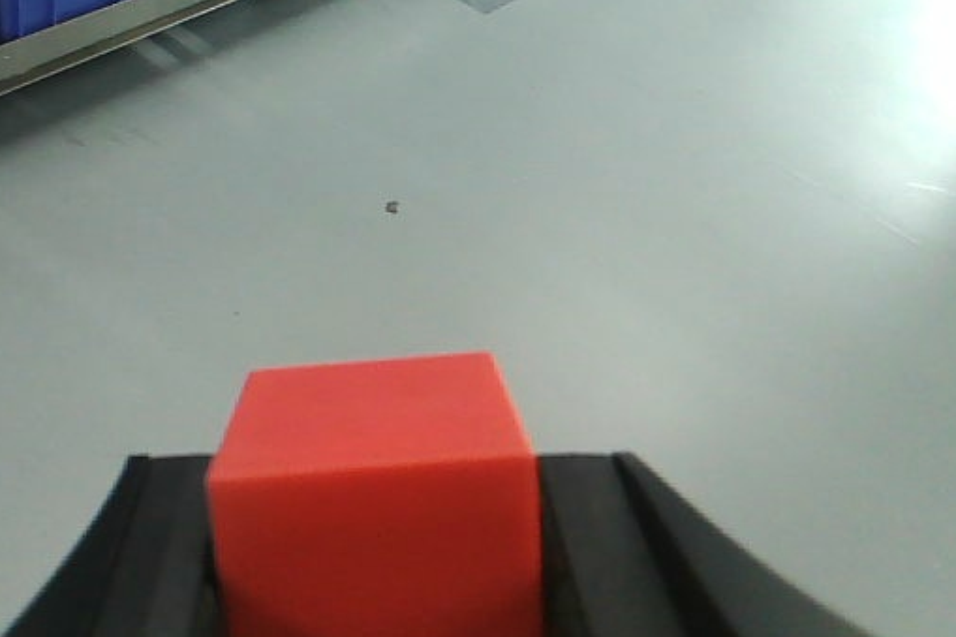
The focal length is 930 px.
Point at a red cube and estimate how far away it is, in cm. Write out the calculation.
Position in the image: (374, 493)
Edge pixels: (218, 566), (540, 541)
Apparent size = √((540 − 218)² + (566 − 541)²) = 323 px
Actual size ≈ 3.4 cm
Depth = focal length × actual size ÷ apparent size = 930 × 3.4 ÷ 323 = 9.8 cm
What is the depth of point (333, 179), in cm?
167.5
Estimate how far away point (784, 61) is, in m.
2.213
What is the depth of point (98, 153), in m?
1.634
